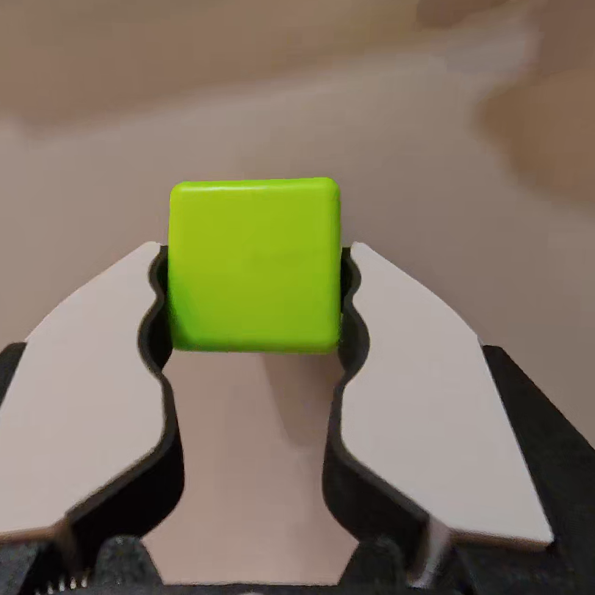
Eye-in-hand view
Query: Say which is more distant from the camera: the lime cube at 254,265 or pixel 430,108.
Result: pixel 430,108
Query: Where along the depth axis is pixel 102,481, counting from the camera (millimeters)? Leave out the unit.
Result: 66
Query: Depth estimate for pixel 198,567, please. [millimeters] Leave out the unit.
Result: 230
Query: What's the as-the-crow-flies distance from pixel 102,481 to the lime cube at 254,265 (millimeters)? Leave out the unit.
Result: 61
